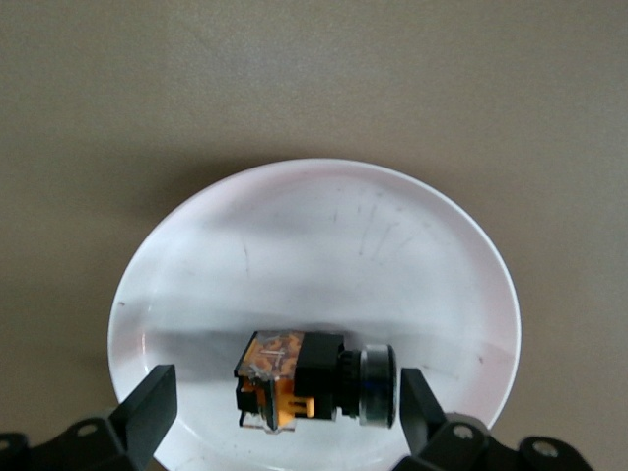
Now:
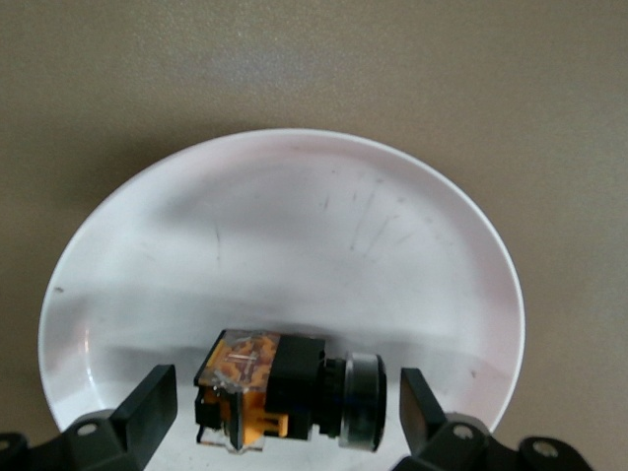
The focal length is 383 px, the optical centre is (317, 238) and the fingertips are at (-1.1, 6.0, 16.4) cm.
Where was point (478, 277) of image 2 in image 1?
[475, 273]
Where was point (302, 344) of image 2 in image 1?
[322, 340]
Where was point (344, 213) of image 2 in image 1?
[351, 224]
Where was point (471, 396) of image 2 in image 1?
[480, 380]
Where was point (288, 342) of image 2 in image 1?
[311, 338]
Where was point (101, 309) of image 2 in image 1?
[154, 317]
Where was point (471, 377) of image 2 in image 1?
[479, 363]
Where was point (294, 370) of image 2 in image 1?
[317, 361]
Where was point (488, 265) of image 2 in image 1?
[482, 262]
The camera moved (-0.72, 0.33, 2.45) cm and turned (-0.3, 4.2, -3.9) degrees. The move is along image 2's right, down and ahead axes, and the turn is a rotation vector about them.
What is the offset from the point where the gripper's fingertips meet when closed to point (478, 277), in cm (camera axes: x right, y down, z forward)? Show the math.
In image 1: (475, 273)
Lens distortion: small
With the camera's turn undone = (475, 273) rotated by (0.3, -4.2, 3.9) degrees = (440, 280)
Disparity in x = 440 - 478 = -38 px
Pixels from centre = 440 - 317 = 123 px
Depth = (focal length · move right - pixels from centre · move ahead) / disparity = (383 · (-0.72) - 123 · 2.45) / (-38) = (-275.76 - 301.35) / (-38) = -577.11 / (-38) = 15.2 cm
Right of the camera = (x - centre x) · depth / focal length = (478 - 317) · 15.2 / 383 = 6.4 cm
Down from the camera = (y - centre y) · depth / focal length = (277 - 238) · 15.2 / 383 = 1.5 cm
Offset = (right, down, depth) - fingertips = (6.4, 1.5, 15.2) - (-1.1, 6.0, 16.4) = (7.5, -4.5, -1.2) cm
Between the fingers? no
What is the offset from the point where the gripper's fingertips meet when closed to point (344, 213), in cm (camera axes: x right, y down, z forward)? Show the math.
In image 1: (351, 224)
Lens distortion: small
With the camera's turn undone = (351, 224) rotated by (0.3, -4.2, 3.9) degrees = (324, 223)
Disparity in x = 324 - 344 = -20 px
Pixels from centre = 324 - 317 = 7 px
Depth = (focal length · move right - pixels from centre · move ahead) / disparity = (383 · (-0.72) - 7 · 2.45) / (-20) = (-275.76 - 17.15) / (-20) = -292.91 / (-20) = 14.6 cm
Right of the camera = (x - centre x) · depth / focal length = (344 - 317) · 14.6 / 383 = 1.0 cm
Down from the camera = (y - centre y) · depth / focal length = (213 - 238) · 14.6 / 383 = -1.0 cm
Offset = (right, down, depth) - fingertips = (1.0, -1.0, 14.6) - (-1.1, 6.0, 16.4) = (2.1, -7.0, -1.8) cm
Between the fingers? no
